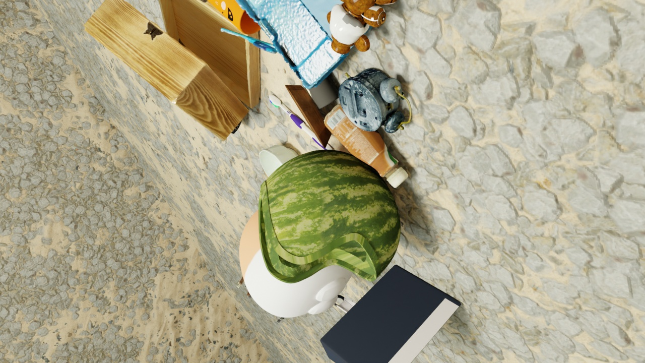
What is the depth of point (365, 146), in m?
0.74
